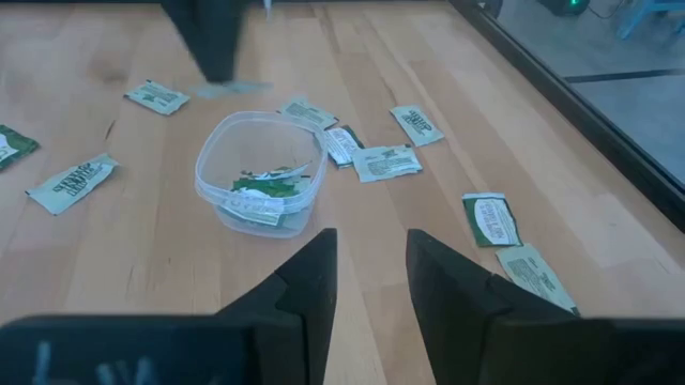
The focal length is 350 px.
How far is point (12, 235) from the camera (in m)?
0.243
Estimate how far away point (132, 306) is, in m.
0.218
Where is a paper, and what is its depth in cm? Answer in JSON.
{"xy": [75, 182], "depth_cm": 27.6}
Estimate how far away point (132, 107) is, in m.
0.345
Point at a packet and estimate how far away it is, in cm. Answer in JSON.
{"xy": [381, 162], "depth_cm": 31.6}
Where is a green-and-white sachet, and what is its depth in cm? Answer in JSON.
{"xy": [488, 213], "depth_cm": 28.9}
